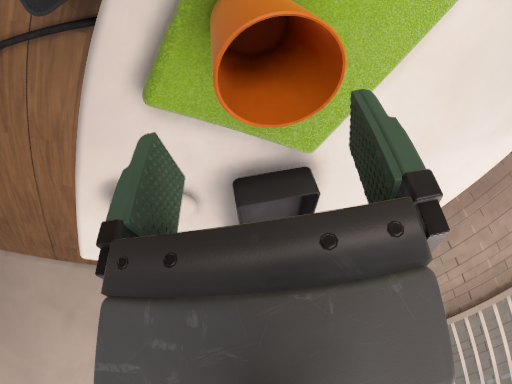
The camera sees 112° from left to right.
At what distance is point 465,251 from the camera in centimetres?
183.4

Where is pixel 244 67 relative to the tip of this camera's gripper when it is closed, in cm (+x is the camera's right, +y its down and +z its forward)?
(-0.9, -6.5, 5.1)

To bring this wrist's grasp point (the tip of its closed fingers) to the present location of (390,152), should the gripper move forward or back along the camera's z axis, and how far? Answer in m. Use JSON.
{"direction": "back", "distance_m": 0.047}

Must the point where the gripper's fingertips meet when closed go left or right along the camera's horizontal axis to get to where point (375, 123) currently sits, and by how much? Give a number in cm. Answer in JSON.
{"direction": "right", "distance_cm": 4.5}

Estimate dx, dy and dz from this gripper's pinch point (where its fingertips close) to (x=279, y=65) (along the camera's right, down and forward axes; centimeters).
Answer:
(1.7, -6.6, 4.8)

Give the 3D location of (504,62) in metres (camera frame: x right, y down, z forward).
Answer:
(0.404, -0.210, 0.249)

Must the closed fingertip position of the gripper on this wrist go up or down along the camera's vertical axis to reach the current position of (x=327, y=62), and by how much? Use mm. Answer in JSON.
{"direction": "up", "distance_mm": 48}

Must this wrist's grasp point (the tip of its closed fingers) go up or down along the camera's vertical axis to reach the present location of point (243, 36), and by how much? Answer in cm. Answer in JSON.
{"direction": "up", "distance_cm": 9.2}

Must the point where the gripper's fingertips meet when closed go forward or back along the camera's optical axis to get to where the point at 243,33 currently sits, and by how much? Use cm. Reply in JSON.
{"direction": "forward", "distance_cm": 4.5}

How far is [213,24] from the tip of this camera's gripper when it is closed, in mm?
81

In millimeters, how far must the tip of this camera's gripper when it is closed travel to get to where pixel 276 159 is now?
234

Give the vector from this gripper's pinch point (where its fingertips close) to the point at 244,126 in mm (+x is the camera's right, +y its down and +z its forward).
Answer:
(-12, -41, 138)

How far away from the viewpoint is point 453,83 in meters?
0.284

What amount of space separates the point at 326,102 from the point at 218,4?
10.0cm

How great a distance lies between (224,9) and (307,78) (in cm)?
6.8

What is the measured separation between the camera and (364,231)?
0.061 meters

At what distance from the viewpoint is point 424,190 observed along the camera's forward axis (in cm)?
6.8

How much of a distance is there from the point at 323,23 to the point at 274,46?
0.324ft

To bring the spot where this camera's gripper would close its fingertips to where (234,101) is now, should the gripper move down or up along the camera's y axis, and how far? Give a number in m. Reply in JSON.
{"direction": "up", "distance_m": 0.025}

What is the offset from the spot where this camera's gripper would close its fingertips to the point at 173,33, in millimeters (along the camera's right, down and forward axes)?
(-64, -96, 42)
